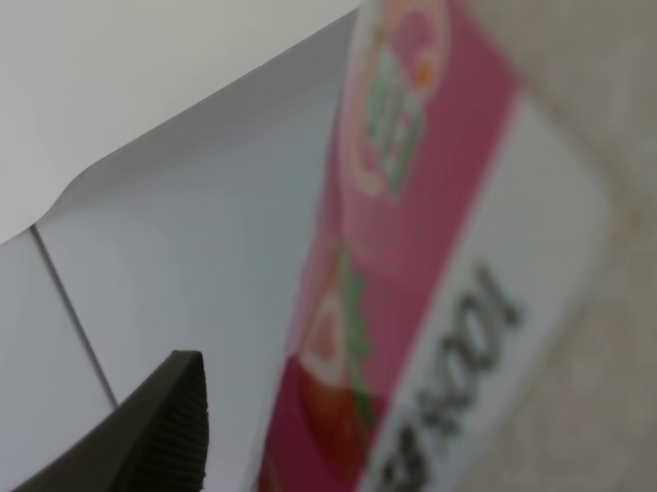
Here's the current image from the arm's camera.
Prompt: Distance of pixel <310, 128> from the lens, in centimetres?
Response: 31.1 centimetres.

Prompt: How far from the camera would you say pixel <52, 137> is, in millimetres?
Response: 266 millimetres.

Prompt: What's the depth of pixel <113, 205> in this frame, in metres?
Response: 0.320 metres.

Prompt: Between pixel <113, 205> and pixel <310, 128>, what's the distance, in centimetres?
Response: 10.9 centimetres.

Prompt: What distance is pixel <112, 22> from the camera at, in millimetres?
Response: 226 millimetres.

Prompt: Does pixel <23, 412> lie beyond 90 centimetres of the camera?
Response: No.

